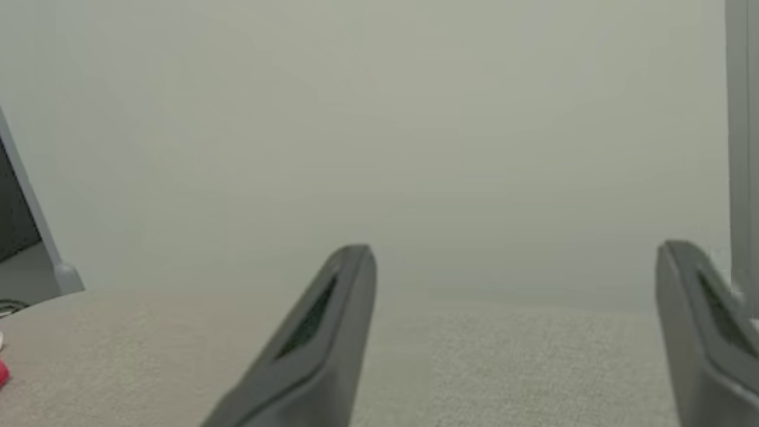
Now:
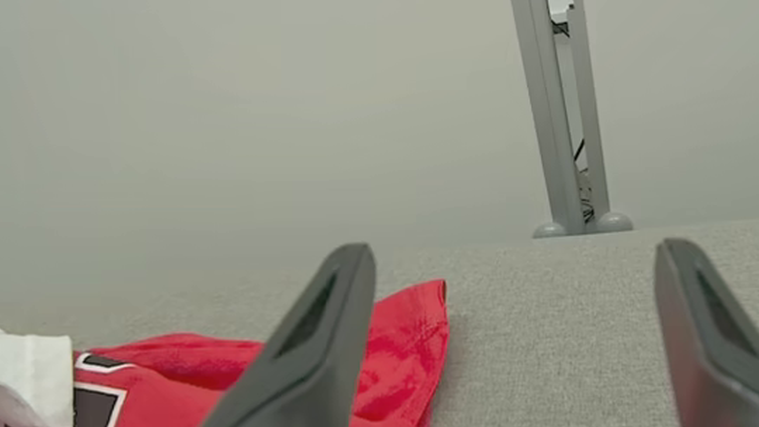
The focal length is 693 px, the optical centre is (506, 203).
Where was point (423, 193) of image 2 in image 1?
[594, 235]
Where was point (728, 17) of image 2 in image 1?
out of view
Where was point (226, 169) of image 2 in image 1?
[399, 183]
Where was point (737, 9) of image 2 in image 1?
out of view
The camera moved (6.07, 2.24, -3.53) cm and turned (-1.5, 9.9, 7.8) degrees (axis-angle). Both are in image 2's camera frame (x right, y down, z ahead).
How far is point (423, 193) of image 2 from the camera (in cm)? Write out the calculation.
Same point in image 1: (594, 235)
Lens distortion: small
With the camera's turn undone = (594, 235) rotated by (1.5, -9.9, -7.8) degrees = (476, 213)
Disparity in x = 476 - 423 = 53 px
Pixels from centre = 476 - 506 = -30 px
Depth = (focal length * move right - pixels from centre * move ahead) / disparity = (693 * 6.07 - (-30) * (-3.53)) / 53 = (4206.51 - 105.9) / 53 = 4100.61 / 53 = 77.4 cm
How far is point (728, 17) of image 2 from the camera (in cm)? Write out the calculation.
Same point in image 1: out of view, so can't triangulate
Depth ≈ 65.2 cm
